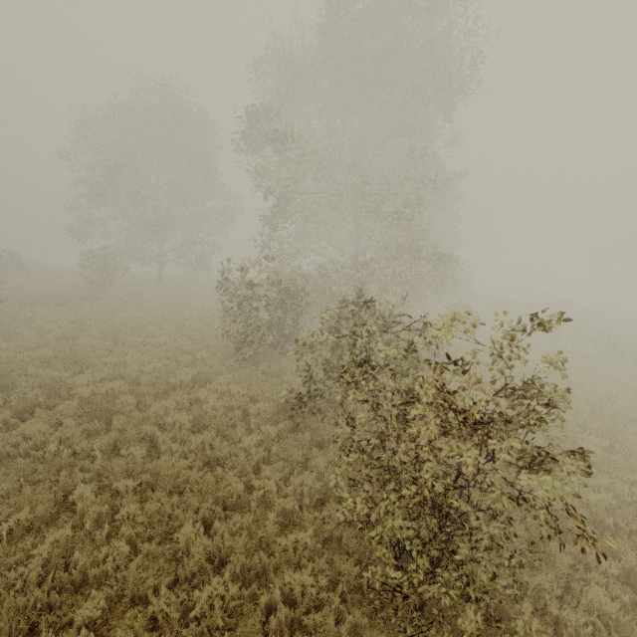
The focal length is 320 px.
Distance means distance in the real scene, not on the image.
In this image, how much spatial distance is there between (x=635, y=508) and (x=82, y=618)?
9.68m

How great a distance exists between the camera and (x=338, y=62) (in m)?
15.0

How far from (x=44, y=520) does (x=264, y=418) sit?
178 inches

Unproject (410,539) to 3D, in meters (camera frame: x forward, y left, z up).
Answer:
(3.75, -1.08, -2.61)

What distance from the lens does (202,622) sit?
397cm

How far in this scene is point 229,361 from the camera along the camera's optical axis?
38.5ft

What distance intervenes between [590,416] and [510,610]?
26.1ft

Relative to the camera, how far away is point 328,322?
9.09 meters

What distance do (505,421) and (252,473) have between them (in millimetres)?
5314

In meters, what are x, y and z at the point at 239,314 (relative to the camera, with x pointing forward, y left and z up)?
(11.54, 2.87, 0.16)

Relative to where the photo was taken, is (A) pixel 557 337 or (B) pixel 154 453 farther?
(A) pixel 557 337

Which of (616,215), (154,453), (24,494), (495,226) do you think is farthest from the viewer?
(495,226)

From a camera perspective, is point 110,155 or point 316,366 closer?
point 316,366

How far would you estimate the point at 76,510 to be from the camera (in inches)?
222

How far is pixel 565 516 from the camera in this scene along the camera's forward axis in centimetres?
597

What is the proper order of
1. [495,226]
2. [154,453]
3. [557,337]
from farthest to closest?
1. [495,226]
2. [557,337]
3. [154,453]

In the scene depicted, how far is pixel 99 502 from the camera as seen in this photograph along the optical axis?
5500 mm

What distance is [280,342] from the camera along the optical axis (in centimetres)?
1328

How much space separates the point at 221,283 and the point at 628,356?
21310mm

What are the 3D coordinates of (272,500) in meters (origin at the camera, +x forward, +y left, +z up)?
(5.91, 0.86, -3.37)

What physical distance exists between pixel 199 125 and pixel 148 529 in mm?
24478

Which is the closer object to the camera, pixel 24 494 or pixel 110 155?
pixel 24 494

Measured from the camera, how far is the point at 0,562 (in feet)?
13.6
